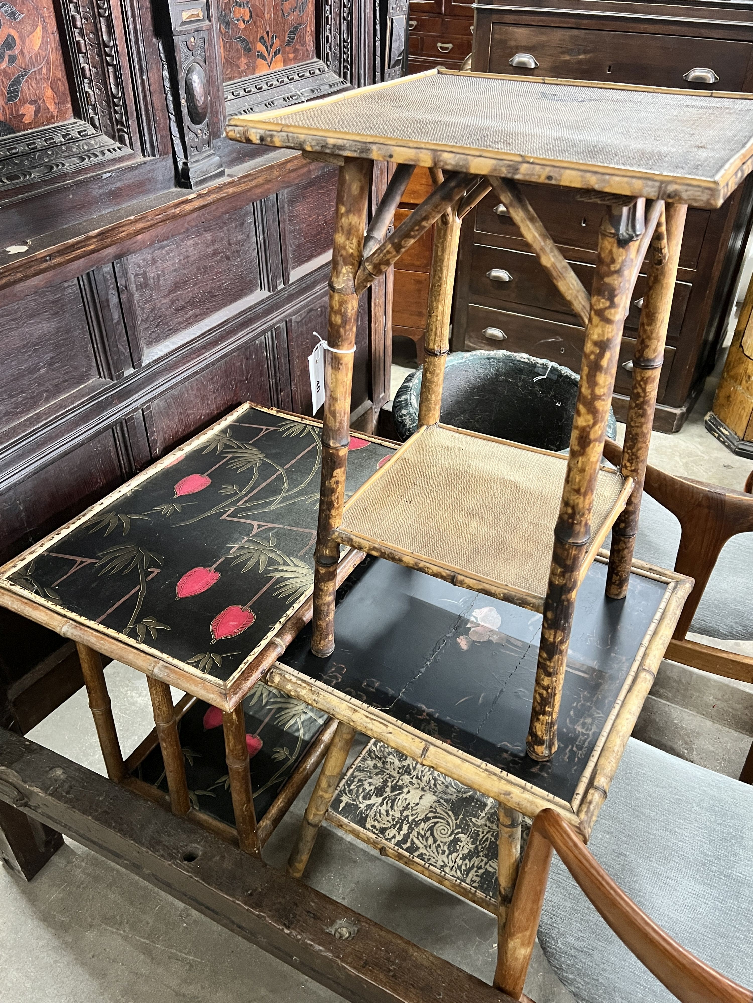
Identify the one closer to the camera: the woven rattan lower shelf at column 473, row 512 or the wooden furniture leg at column 582, row 469.
It looks like the wooden furniture leg is nearer.
Give me the direct distance from pixel column 136, row 363 to the woven rattan lower shelf at column 473, row 512. Roughly is fine.
It comes to 0.6 m.
Please tell me the depth of pixel column 136, row 363 as seen from the camera. Roughly is fine.
Depth: 1.6 m.
Could you estimate how far pixel column 172, row 53 is from the camera? Roughly is fine.
Somewhere near 1.5 m.
